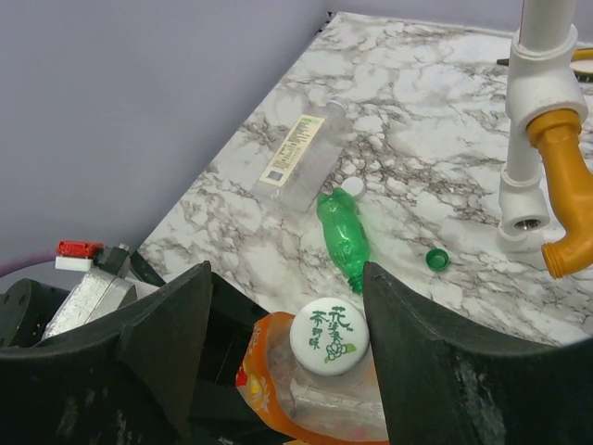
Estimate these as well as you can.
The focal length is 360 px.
If you covered the left half of this photo with your hand, would most of the orange tap still be visible? Answer: Yes
If this photo were flipped vertically, which side of the slim green bottle at (345, 235) would the orange tap appear on, left or right? Answer: Right
Would at least one of these be false in the camera view: 'the slim green bottle at (345, 235) is right of the gripper', 'the gripper is left of the slim green bottle at (345, 235)'? Answer: No
Suppose a laser rangefinder on the camera measures both. Which reflection returns later, the slim green bottle at (345, 235) or the orange tap? Answer: The slim green bottle
